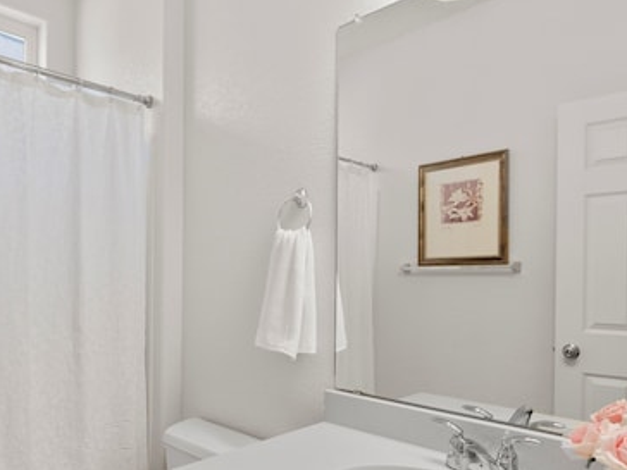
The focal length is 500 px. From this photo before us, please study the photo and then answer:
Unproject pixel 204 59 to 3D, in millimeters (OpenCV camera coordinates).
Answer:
(-417, -648, 1862)

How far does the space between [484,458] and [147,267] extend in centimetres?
132

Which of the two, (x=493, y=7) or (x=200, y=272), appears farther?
(x=200, y=272)

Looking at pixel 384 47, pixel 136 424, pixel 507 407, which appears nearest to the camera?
pixel 507 407

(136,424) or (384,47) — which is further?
(136,424)

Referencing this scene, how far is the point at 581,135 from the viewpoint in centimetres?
116

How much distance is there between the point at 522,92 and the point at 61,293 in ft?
4.73

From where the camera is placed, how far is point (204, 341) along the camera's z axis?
5.88 ft

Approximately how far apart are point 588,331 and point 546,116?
1.53 ft

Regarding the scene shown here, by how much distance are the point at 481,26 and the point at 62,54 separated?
1924 mm

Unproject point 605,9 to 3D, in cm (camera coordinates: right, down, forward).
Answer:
(56, -44, 115)

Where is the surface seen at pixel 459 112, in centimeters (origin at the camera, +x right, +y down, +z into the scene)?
(34, -29, 131)

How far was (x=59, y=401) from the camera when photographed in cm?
152

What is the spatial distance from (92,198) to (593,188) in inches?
57.0

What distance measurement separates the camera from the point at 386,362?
4.46 feet

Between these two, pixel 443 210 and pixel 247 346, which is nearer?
pixel 443 210

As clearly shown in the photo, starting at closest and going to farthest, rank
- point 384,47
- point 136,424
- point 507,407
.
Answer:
1. point 507,407
2. point 384,47
3. point 136,424

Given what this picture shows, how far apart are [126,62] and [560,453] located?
197 centimetres

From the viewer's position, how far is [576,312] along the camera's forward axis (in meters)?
1.14

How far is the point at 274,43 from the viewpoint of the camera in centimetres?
165

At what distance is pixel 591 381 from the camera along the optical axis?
1.11 meters

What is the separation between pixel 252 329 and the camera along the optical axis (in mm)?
1652

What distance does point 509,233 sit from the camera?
123 centimetres
